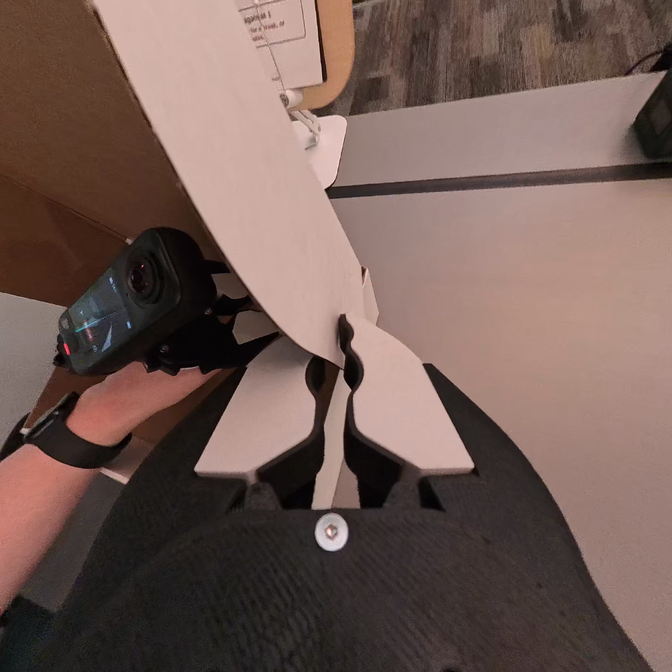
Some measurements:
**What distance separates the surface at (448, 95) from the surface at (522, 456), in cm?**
~192.4 centimeters.

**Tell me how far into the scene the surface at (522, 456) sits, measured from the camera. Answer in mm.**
~66 millimeters.

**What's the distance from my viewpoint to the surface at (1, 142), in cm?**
~17.8 centimeters.

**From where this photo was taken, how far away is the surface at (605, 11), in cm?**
~136.3 centimeters.

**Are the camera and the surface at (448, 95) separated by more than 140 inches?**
No.

